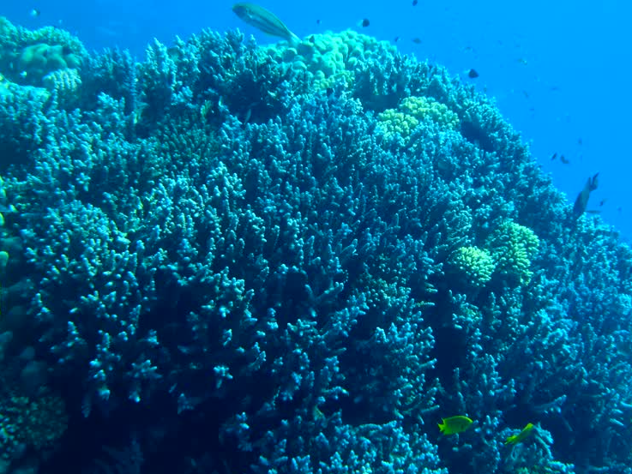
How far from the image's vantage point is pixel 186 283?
327 cm

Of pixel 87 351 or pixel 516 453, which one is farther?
pixel 516 453

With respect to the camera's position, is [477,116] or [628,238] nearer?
[477,116]

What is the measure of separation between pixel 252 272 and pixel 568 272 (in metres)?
3.83

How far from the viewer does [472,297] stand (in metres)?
4.37

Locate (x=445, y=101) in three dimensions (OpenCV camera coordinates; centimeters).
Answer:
(194, -202, 736)

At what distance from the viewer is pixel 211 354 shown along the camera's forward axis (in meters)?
3.23

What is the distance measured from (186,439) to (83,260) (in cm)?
131

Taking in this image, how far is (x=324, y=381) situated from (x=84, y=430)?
148cm

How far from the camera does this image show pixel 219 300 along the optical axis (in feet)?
10.6

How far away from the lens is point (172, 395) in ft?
10.5

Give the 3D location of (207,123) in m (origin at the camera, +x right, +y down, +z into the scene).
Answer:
(-1.03, -1.10, 5.05)

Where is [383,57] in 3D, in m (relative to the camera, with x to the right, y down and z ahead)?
(1.15, -3.00, 8.37)

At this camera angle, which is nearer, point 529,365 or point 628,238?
point 529,365

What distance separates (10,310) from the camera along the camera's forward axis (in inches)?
123

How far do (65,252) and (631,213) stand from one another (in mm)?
57239

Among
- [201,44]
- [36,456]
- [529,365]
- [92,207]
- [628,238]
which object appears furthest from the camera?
[628,238]

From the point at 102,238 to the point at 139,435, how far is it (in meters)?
1.24

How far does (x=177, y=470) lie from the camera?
128 inches

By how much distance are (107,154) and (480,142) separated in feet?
16.6

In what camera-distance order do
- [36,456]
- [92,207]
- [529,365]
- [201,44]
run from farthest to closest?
1. [201,44]
2. [529,365]
3. [92,207]
4. [36,456]

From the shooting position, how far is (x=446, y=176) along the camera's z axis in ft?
18.5

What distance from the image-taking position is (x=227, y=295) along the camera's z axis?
323 centimetres
